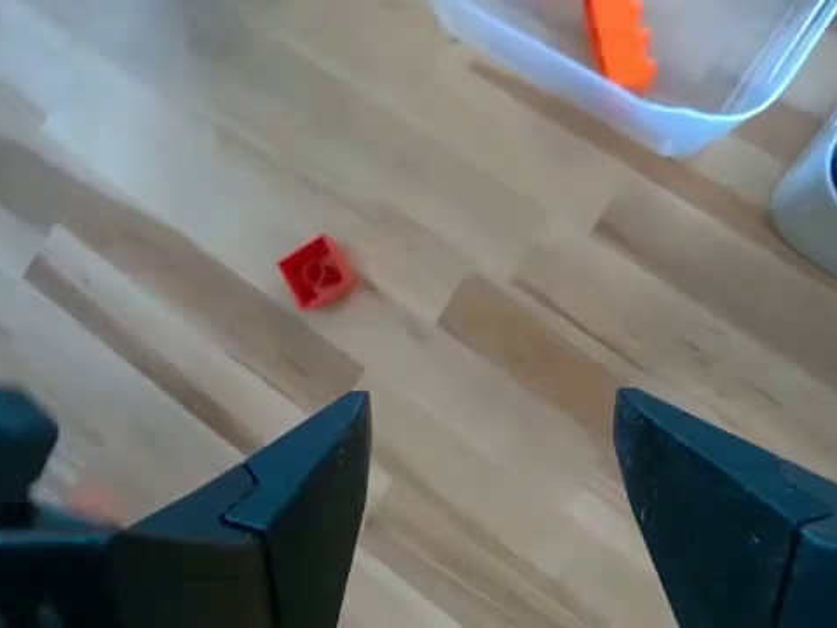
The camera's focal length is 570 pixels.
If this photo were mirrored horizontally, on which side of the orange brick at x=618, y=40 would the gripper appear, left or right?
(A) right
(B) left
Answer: (A) right
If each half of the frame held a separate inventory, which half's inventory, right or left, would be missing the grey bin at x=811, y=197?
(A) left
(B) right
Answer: (A) left
